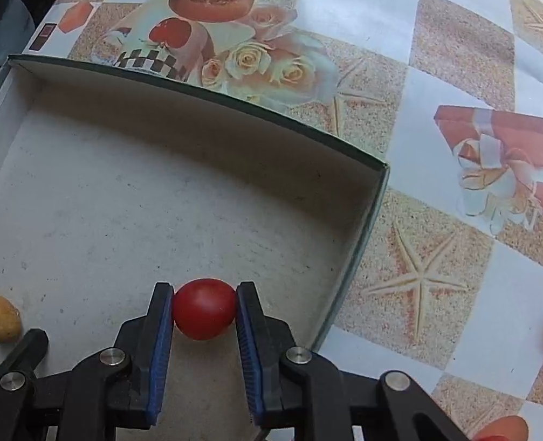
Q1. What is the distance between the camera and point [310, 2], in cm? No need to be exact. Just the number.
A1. 15

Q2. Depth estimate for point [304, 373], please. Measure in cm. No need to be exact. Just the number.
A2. 7

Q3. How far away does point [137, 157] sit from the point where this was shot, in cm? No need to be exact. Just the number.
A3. 15

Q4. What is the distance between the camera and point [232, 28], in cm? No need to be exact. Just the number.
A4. 16

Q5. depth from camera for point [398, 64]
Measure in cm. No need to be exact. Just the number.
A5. 15

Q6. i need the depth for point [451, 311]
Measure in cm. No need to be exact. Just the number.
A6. 13

